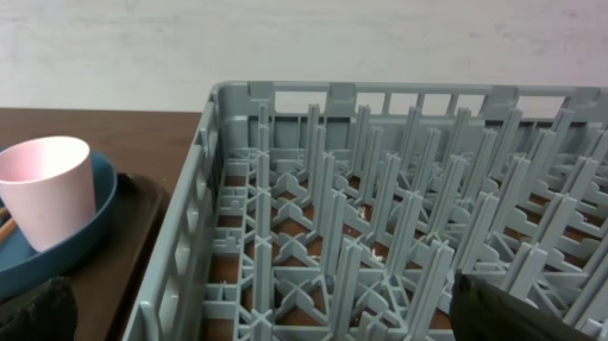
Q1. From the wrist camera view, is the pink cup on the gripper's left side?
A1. Yep.

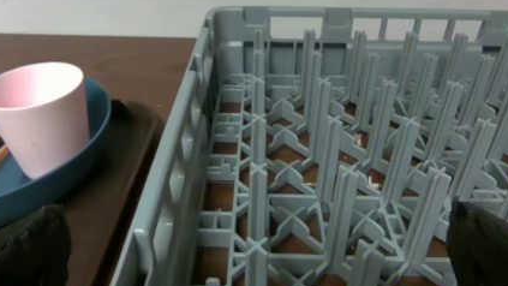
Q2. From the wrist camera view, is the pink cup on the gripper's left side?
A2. Yep.

